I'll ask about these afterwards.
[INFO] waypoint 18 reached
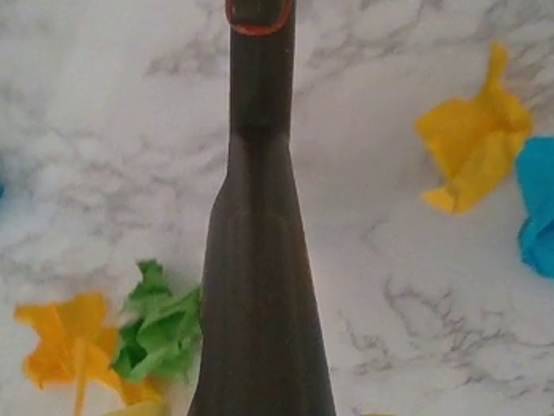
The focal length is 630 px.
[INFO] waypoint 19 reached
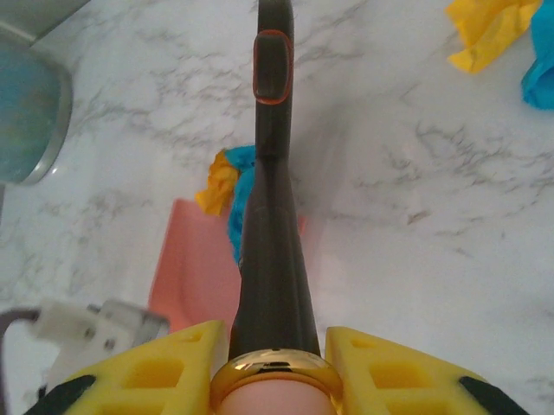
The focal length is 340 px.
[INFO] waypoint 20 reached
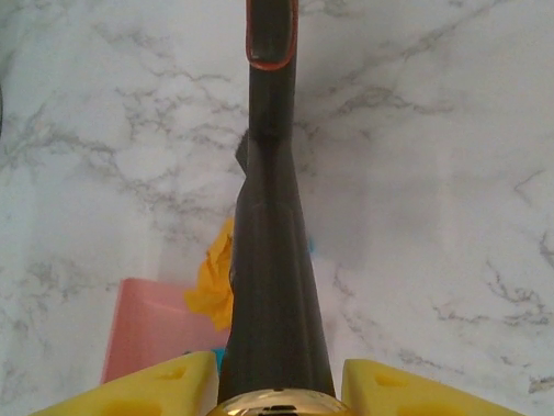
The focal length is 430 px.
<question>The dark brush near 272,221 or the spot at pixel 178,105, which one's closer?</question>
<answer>dark brush near 272,221</answer>
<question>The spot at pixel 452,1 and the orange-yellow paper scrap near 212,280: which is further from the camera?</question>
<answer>orange-yellow paper scrap near 212,280</answer>
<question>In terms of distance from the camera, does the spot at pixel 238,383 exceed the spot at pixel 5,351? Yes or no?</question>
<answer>no</answer>
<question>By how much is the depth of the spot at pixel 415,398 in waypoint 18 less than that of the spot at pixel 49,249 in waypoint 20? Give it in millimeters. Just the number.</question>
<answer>122</answer>
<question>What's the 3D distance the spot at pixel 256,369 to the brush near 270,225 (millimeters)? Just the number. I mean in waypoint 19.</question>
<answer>53</answer>
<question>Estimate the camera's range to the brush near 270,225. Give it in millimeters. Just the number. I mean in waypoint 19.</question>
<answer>115</answer>
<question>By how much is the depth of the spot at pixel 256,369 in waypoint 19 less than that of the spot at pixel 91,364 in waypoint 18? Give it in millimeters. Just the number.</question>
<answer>234</answer>
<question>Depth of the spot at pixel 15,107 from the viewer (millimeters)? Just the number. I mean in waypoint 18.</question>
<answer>449</answer>
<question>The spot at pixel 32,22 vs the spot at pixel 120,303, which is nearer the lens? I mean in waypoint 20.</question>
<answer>spot at pixel 120,303</answer>
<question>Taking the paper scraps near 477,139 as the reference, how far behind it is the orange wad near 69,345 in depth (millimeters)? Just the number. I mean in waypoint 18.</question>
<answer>58</answer>
